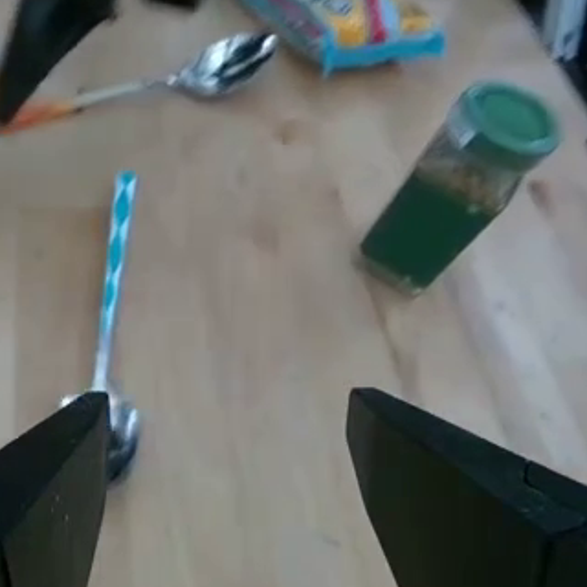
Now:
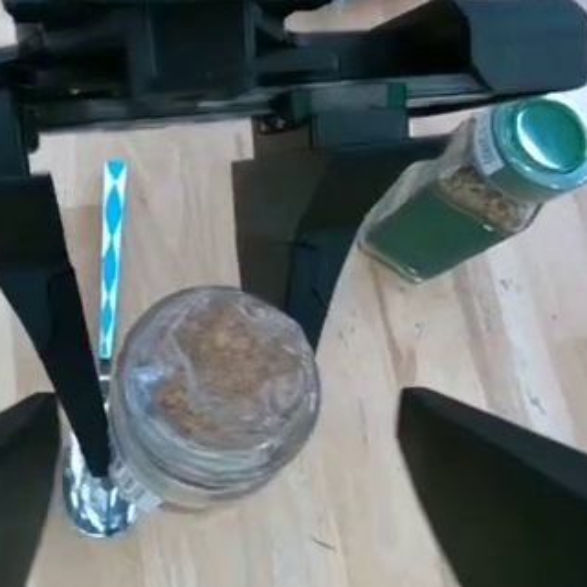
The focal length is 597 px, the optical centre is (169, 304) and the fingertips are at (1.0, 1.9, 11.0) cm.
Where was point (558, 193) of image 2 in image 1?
[530, 163]
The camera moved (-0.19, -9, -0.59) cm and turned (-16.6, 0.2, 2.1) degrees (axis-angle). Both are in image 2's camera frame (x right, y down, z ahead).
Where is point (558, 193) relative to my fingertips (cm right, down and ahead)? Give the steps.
Same point in image 1: (530, 163)
Lens distortion: small
Corrected for the turn = (530, 163) rotated by (16.6, -0.2, -2.1) degrees = (563, -54)
Parallax in y = -54 - 193 = -247 px
Pixels from centre = -54 - 304 = -358 px
Depth = (focal length * move down - pixels from centre * move ahead) / parallax = (597 * (-9) - (-358) * (-0.59)) / (-247) = (-5373 - 211.22) / (-247) = -5584.22 / (-247) = 22.6 cm
Right of the camera ≈ 14.9 cm
Down from the camera ≈ -4.3 cm
From the fingertips = (right, down, depth) - fingertips = (14.9, -4.3, 22.6) - (1.0, 1.9, 11.0) = (13.9, -6.2, 11.6) cm
Would the fingertips close on that exact spot? no
